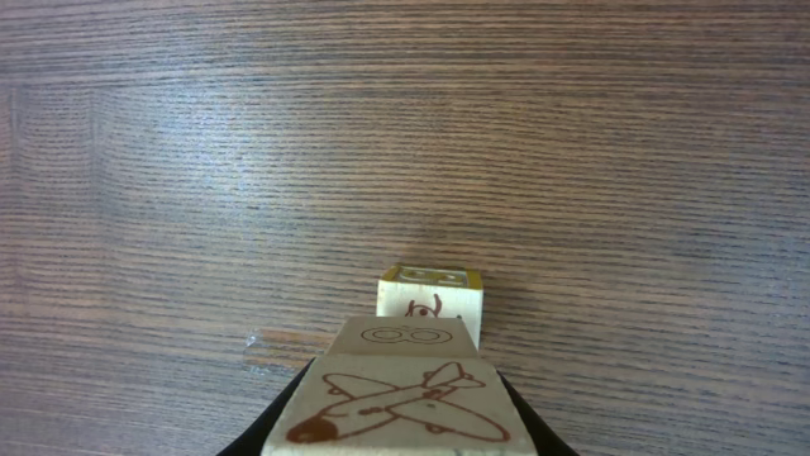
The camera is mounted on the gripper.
The hand-frame displacement from the fingertips to the pale wooden cube seen at x=420, y=291 is 0.005 m right, 0.006 m up and 0.026 m forward.
